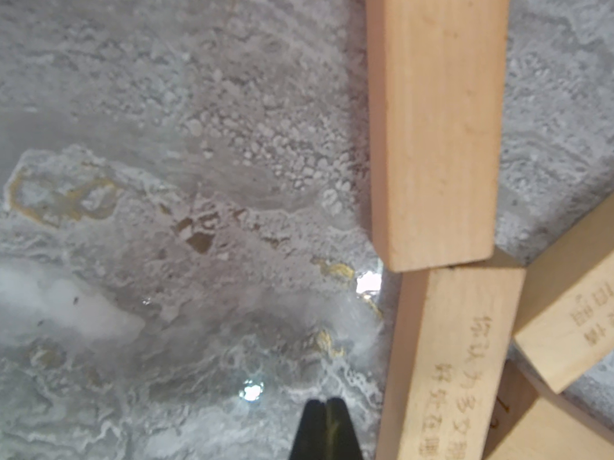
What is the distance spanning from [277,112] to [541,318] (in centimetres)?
7.8

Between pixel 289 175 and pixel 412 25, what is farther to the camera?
pixel 289 175

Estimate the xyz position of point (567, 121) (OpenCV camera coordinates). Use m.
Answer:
(0.065, -0.026, 0.093)

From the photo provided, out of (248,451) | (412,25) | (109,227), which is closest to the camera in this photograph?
(412,25)

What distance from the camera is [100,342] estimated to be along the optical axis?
3.88 inches

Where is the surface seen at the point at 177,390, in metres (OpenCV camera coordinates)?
(-0.033, 0.038, 0.106)

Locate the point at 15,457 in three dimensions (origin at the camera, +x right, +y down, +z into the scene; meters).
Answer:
(-0.073, 0.053, 0.107)

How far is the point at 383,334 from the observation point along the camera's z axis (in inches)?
4.24

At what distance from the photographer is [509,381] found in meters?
0.112

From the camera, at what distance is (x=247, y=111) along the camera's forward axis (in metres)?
0.084

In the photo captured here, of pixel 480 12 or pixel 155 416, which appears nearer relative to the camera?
pixel 480 12

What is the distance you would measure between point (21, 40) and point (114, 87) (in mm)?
17

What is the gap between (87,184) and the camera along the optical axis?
0.280 ft

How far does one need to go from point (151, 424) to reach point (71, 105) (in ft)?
0.253

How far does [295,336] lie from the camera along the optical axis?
10.5 centimetres

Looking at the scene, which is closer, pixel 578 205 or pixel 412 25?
pixel 412 25

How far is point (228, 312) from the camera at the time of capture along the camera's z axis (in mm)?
100

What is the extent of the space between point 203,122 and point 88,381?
67 millimetres

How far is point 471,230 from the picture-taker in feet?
0.275

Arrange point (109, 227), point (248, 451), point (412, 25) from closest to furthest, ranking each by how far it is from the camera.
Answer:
point (412, 25)
point (109, 227)
point (248, 451)

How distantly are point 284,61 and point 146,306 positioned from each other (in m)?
0.062

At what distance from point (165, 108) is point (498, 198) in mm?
82

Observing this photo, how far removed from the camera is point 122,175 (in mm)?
85
